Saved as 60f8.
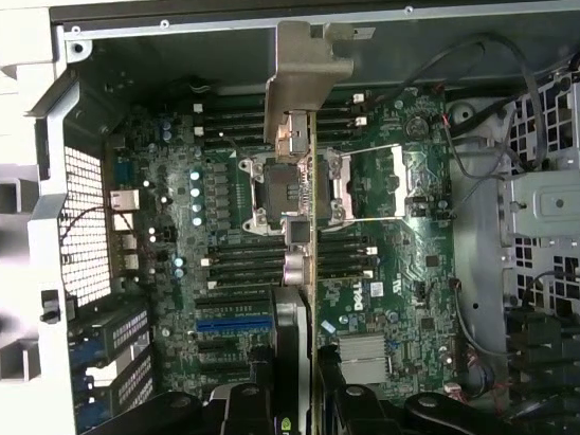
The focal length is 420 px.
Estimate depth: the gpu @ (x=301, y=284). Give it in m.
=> ~0.156m
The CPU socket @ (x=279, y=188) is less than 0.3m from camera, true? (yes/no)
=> No
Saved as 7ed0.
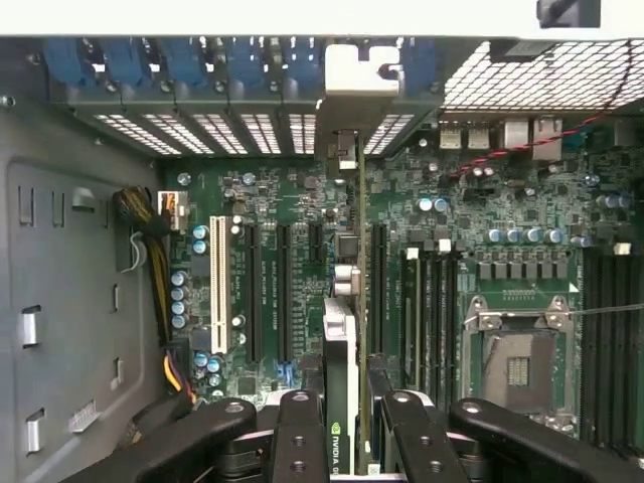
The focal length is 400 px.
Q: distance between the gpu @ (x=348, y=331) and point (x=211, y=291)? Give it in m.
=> ~0.134m
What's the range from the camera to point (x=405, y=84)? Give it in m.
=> ~0.146m
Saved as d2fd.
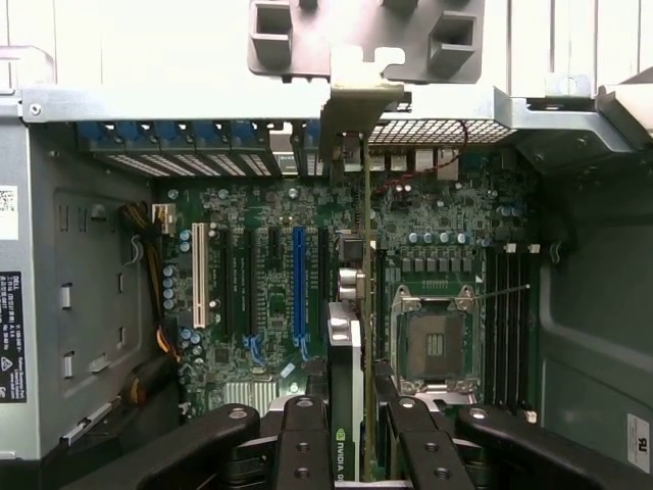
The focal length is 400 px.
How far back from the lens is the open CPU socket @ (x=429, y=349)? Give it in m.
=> ~0.340m
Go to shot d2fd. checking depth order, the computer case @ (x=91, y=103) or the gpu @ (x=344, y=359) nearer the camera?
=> The gpu
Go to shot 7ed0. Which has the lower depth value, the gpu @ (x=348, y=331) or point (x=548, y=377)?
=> The gpu @ (x=348, y=331)
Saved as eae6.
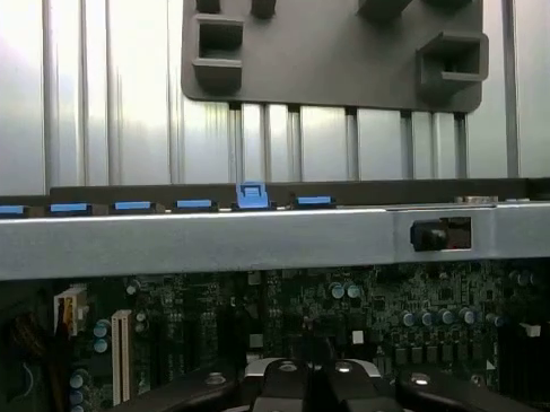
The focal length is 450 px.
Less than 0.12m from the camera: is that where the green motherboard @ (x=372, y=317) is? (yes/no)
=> No
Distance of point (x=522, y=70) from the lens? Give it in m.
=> ~0.317m
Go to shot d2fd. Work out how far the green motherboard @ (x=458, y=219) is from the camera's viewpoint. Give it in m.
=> ~0.340m
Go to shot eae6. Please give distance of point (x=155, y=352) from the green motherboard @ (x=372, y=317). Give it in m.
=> ~0.136m
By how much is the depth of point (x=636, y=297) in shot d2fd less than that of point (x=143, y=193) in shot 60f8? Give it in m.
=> 0.134m
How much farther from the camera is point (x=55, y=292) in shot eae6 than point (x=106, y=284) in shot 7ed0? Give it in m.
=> 0.070m
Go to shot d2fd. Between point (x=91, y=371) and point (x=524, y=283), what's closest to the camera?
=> Point (x=91, y=371)
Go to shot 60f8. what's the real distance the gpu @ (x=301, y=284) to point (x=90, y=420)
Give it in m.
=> ~0.192m
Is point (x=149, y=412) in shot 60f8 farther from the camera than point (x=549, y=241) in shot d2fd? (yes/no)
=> No
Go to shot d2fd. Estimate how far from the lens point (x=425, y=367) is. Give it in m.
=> ~0.340m
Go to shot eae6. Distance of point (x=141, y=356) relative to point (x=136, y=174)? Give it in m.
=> ~0.113m
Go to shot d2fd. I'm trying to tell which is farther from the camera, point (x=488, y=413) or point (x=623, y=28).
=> Point (x=623, y=28)
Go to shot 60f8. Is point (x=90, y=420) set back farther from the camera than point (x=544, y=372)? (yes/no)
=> No
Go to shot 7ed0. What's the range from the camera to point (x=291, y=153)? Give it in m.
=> ~0.243m
